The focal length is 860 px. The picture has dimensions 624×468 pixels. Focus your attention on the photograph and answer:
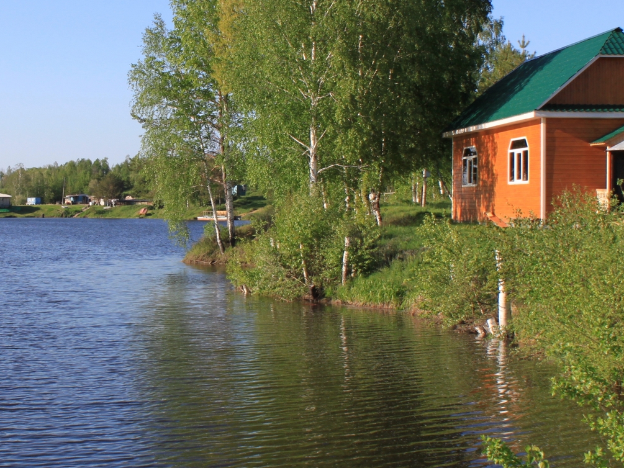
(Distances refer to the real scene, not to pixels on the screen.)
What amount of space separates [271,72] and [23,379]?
49.9ft

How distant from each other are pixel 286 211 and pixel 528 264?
11959mm

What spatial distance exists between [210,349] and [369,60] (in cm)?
1361

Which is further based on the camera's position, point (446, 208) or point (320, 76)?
point (446, 208)

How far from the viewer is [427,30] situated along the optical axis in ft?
99.2

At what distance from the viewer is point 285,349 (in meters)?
18.8

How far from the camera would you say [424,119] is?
34.0 m

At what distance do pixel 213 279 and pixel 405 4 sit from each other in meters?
13.6

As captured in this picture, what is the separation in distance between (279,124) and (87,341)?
36.6ft

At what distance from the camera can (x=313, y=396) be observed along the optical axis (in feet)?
47.2

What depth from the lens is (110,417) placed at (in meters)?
12.8

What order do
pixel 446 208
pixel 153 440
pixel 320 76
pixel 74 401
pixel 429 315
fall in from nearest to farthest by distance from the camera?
1. pixel 153 440
2. pixel 74 401
3. pixel 429 315
4. pixel 320 76
5. pixel 446 208

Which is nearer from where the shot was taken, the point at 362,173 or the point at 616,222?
the point at 616,222

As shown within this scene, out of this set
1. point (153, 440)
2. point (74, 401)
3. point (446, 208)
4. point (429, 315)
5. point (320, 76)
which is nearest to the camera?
point (153, 440)

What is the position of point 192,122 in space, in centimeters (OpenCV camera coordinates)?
(-546, -508, 3871)

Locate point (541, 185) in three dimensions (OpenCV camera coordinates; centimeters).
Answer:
(655, -141, 2609)

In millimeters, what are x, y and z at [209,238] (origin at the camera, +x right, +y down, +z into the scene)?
(-5299, 234, 43974)

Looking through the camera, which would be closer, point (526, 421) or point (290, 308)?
point (526, 421)

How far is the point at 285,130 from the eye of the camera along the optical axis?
28.2m

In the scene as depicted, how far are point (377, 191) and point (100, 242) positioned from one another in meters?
42.3

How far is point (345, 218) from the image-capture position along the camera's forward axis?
87.5ft

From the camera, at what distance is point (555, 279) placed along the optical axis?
1467 centimetres

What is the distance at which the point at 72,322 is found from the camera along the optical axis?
22.9 meters
